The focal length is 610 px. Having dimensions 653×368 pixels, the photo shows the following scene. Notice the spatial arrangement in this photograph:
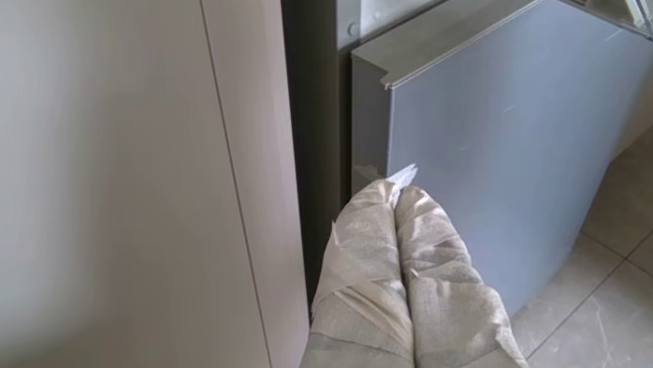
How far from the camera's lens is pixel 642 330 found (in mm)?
1231

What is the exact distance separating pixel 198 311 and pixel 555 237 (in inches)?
28.89

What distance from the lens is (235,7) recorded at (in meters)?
0.440

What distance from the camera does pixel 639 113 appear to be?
4.548 feet

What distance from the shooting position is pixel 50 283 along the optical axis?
1.473 ft

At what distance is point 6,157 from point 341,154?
296 millimetres

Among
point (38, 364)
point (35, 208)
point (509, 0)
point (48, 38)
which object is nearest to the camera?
point (48, 38)

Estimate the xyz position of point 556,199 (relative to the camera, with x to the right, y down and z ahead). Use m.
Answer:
(0.364, 0.025, 0.965)

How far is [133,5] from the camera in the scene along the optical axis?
1.260ft

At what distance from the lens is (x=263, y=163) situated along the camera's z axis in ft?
1.810

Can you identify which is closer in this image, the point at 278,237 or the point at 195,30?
the point at 195,30

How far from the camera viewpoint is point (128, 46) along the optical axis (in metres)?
0.396

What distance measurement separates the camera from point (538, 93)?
68.1 cm

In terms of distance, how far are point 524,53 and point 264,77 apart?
0.266m

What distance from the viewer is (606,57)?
0.776 metres

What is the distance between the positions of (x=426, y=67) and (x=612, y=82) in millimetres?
469

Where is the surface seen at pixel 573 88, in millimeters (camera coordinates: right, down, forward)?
(298, -114, 746)

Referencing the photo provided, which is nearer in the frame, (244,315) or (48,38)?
(48,38)

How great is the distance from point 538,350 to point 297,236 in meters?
0.751

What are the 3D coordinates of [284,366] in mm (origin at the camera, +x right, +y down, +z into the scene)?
(-56, 244, 808)

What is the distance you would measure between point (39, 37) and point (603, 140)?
34.10 inches

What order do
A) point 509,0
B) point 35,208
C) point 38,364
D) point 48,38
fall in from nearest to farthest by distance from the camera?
point 48,38 < point 35,208 < point 38,364 < point 509,0
